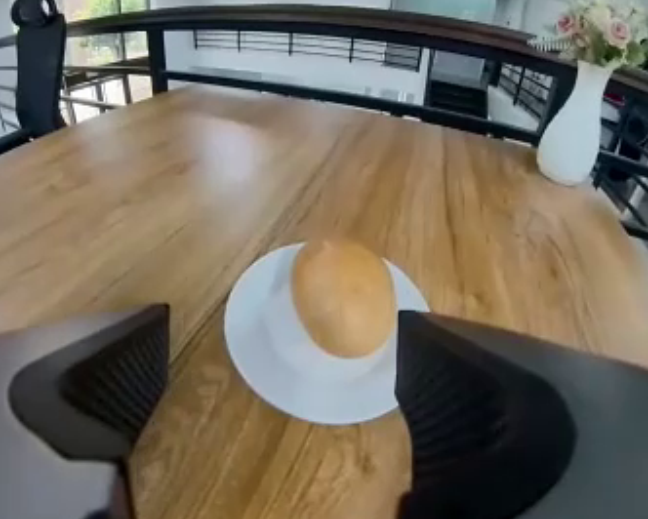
Is it point (x=424, y=381) or the golden-brown bread roll at (x=344, y=293) that's farther from the camera?
=> The golden-brown bread roll at (x=344, y=293).
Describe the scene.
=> A gripper with two dark, ribbed fingers reaches over a wooden table toward a rounded, golden-brown item that looks like a bread roll on a white plate. A white vase of pink and cream flowers stands near the table's far right corner. Behind the table are a dark railing and a black chair.
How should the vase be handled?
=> Grip it gently around its body and keep it upright so the flowers don't spill out.
How big is the depth gap between point (x=205, y=98) and the small white plate at (x=274, y=369)?
=> About 40.4 cm.
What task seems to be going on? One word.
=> Grasping
